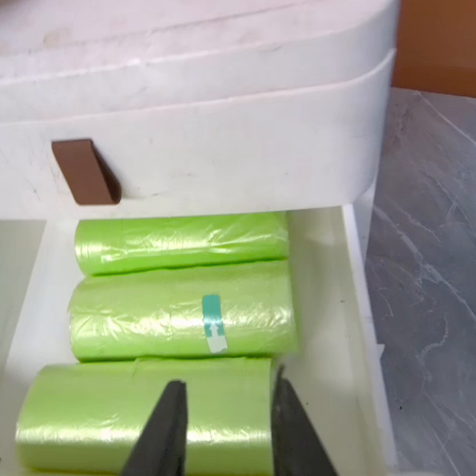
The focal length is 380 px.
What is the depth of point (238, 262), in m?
0.23
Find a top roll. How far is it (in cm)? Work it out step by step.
Location: (137, 245)
Edges: (75, 248), (288, 239)
Apparent size = √((288 - 75)² + (248 - 239)²) = 213 px
Actual size ≈ 13.3 cm
Distance from the camera = focal length × actual size / apparent size = 380 × 13.3 / 213 = 23.7 cm
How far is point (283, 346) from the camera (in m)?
0.20
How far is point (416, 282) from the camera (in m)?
0.32
